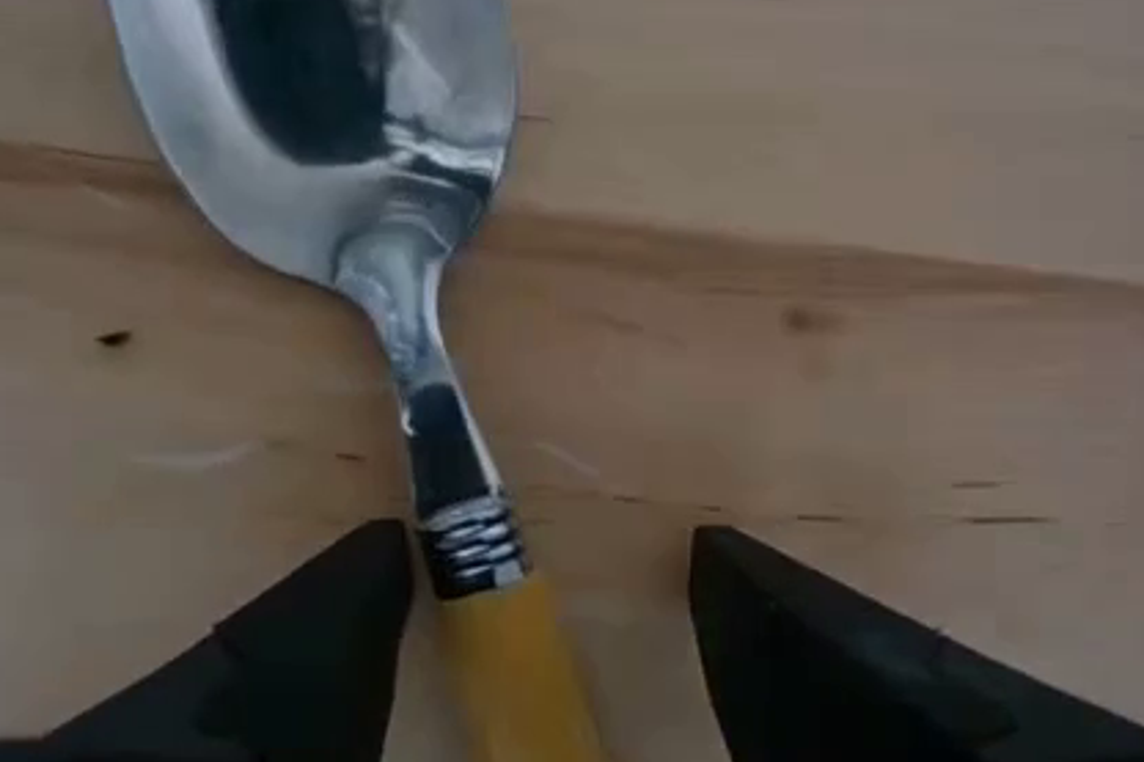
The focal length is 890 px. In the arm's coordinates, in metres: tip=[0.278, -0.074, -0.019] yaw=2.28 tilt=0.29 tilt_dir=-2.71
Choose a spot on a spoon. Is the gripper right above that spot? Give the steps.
Spoon: pixel (416, 325)
Spot straight below the gripper: (556, 571)
Error right in the picture ≈ -0.016 m
Error up in the picture ≈ 0.030 m
Picture right, in the arm's axes = (cos(yaw), sin(yaw)) = (cos(2.28), sin(2.28)) = (-0.651, 0.759)
Picture up, in the arm's axes = (-sin(yaw), cos(yaw)) = (-0.759, -0.651)
Move = error right · picture right + error up · picture up = -0.016 · (-0.651, 0.759) + 0.030 · (-0.759, -0.651) = (-0.012, -0.032) m
New position = tip + move = (0.278, -0.074) + (-0.012, -0.032) = (0.266, -0.106) m
Distance to move = √((-0.012)² + (-0.032)²) = 0.034 m
Lined up (within 0.02 m)? 0.034 ≥ 0.02, so no
